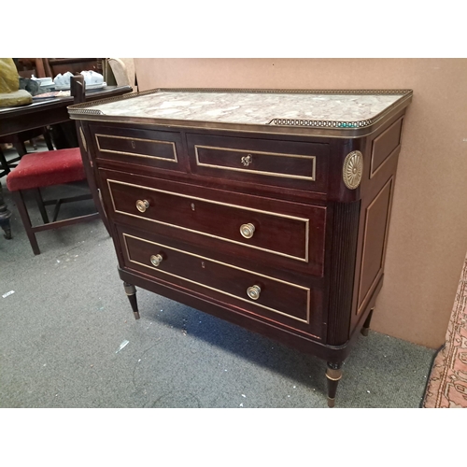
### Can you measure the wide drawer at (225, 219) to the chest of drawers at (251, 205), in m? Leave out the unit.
0.12

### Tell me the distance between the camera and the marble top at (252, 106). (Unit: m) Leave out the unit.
1.61

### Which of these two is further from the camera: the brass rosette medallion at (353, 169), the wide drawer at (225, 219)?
wide drawer

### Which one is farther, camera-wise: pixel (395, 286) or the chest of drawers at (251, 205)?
pixel (395, 286)

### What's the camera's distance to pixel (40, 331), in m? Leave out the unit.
2.16

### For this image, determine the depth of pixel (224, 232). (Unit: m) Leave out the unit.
1.63

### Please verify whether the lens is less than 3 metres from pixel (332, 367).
yes

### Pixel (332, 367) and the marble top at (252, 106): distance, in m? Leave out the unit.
0.79

